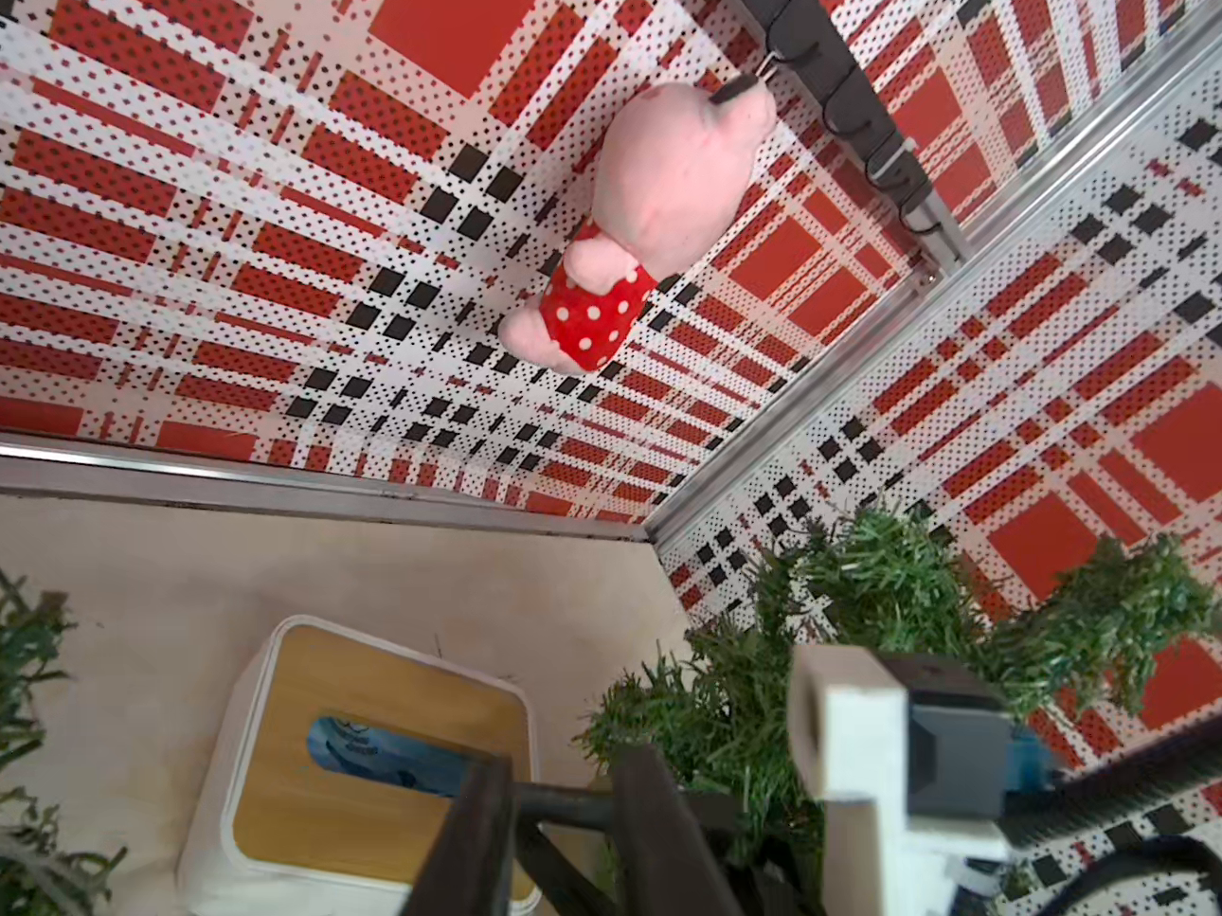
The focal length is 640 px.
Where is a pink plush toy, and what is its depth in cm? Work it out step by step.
Position in the image: (674, 167)
Edge pixels: (594, 193), (704, 253)
Apparent span = sqrt((704 - 594)^2 + (253 - 193)^2) = 125 px
Actual span: about 7.3 cm
Distance = focal length * actual span / apparent span = 640 * 7.3 / 125 = 37.4 cm
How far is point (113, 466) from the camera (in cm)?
43.6
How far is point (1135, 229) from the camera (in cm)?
58.7
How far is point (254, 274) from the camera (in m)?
0.41
